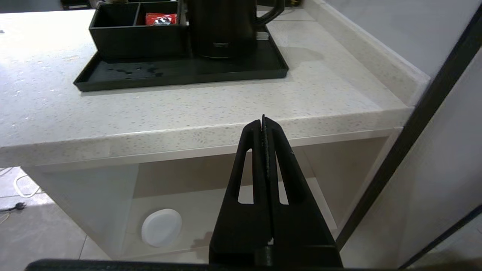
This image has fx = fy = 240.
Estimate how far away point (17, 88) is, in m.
0.371
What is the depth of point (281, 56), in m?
0.446
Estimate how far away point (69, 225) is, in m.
1.122
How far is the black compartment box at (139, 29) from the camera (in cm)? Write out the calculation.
True size ≈ 16.5 cm
Edges: (90, 32), (186, 28)
Size in pixels = √((186 − 90)² + (32 − 28)²) = 96 px
Depth = focal length × true size ÷ size in pixels = 240 × 16.5 ÷ 96 = 41.2 cm
